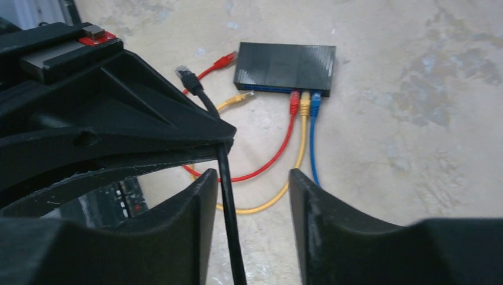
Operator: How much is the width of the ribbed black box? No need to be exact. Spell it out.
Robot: seven centimetres
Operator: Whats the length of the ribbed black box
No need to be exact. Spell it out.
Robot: fourteen centimetres
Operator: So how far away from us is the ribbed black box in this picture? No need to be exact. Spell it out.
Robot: thirty-seven centimetres
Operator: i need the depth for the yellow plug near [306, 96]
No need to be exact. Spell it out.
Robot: thirty-six centimetres
